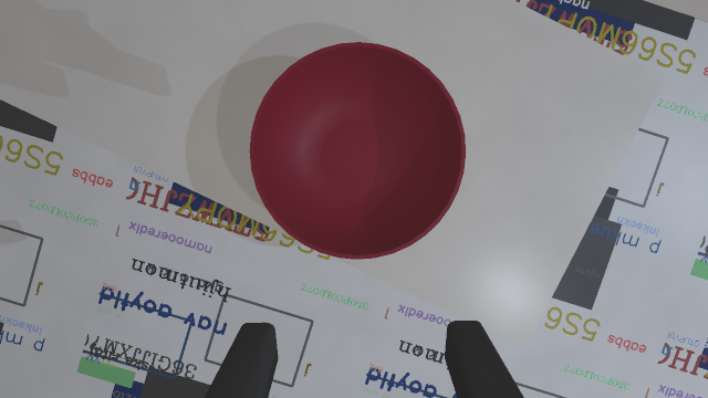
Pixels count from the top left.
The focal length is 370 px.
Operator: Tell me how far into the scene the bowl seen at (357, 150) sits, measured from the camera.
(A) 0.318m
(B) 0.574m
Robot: A
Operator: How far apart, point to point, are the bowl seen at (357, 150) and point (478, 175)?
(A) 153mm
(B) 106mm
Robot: B
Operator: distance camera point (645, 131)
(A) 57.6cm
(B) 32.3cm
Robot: B
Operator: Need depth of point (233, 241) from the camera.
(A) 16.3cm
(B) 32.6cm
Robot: B
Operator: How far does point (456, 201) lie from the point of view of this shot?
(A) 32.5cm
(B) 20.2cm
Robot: A
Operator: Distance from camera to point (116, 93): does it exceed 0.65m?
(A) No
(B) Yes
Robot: A
